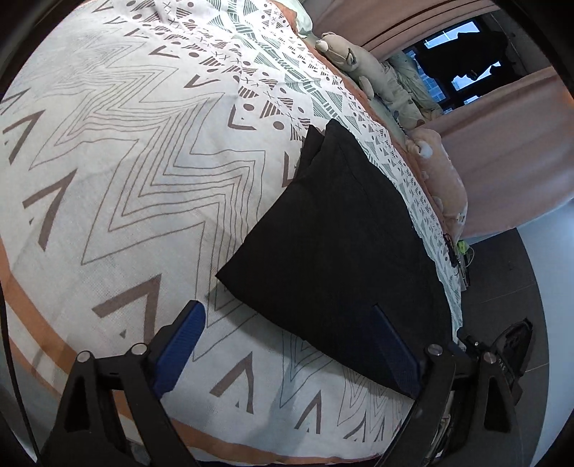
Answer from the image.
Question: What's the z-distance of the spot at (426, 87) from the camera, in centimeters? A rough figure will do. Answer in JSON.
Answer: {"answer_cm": 116}

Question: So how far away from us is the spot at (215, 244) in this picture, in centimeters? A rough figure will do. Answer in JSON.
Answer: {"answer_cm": 15}

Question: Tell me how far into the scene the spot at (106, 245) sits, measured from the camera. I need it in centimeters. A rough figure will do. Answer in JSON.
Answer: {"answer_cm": 9}

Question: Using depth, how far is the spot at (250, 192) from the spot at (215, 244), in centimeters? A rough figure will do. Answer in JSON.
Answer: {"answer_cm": 6}

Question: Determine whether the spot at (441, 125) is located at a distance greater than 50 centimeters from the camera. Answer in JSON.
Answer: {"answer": true}

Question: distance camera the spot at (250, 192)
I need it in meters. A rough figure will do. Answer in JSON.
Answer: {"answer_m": 0.18}

